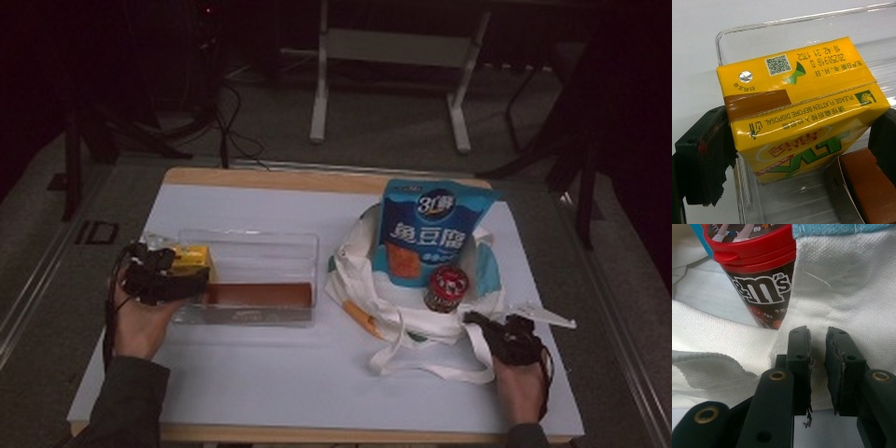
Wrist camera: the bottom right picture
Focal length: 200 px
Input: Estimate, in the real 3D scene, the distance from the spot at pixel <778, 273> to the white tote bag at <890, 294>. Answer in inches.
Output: Roughly 2.1 inches.
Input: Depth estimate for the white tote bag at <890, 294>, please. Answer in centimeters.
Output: About 8.9 centimeters.
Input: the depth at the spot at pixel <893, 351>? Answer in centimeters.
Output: Approximately 8.7 centimeters.
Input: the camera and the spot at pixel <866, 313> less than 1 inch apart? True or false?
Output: false
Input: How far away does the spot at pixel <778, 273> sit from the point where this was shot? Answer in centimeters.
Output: Its depth is about 9.7 centimeters.
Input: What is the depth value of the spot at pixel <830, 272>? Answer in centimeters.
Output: It's roughly 7.9 centimeters from the lens.
